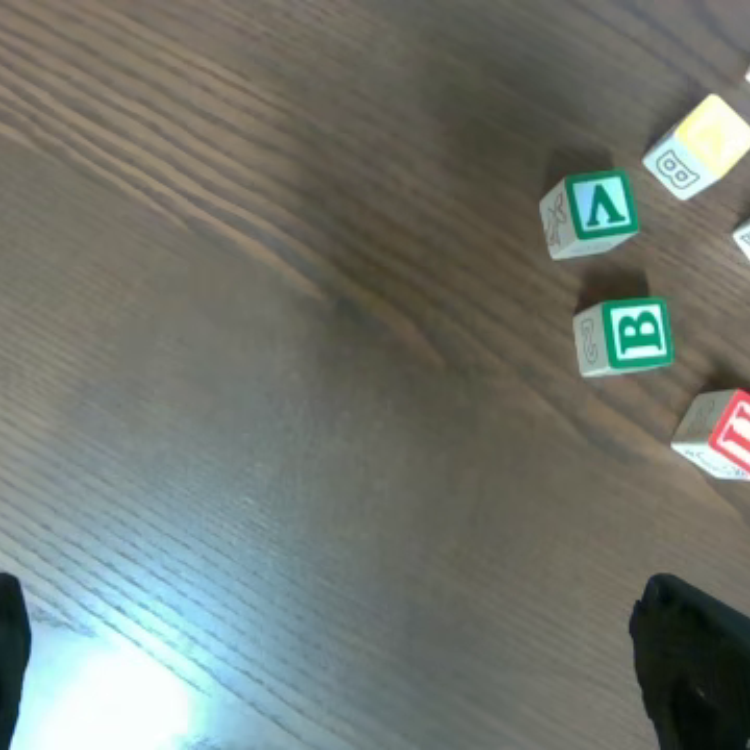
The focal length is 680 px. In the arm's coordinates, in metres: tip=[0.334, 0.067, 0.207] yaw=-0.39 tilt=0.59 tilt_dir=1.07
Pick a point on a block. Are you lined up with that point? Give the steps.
Block: at (707, 142)
Where the gripper would land: (285, 512)
Gap right in the picture ≈ 0.188 m
Gap up in the picture ≈ 0.169 m
Picture right, in the arm's axes = (cos(yaw), sin(yaw)) = (cos(-0.39), sin(-0.39)) = (0.925, -0.380)
Picture up, in the arm's axes = (-sin(yaw), cos(yaw)) = (0.380, 0.925)
Move = gap right × picture right + gap up × picture up = 0.188 × (0.925, -0.380) + 0.169 × (0.380, 0.925) = (0.238, 0.085) m
Target = tip + move = (0.334, 0.067) + (0.238, 0.085) = (0.572, 0.152) m
Length of the move = √(0.238² + 0.085²) = 0.253 m
Lined up (within 0.02 m)? 0.253 ≥ 0.02, so no
